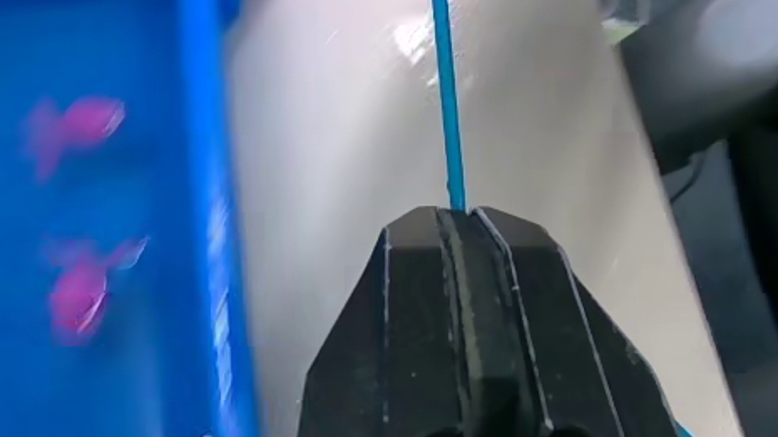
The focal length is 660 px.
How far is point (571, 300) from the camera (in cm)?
6.6
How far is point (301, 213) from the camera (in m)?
0.239
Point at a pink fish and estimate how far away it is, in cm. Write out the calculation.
Pixel: (92, 119)
Edge pixels: (29, 150), (107, 98)
Apparent size = √((107 - 29)² + (150 - 98)²) = 94 px
True size ≈ 3.3 cm
Depth = focal length × true size / apparent size = 660 × 3.3 / 94 = 23.2 cm
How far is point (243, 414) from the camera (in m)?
0.134
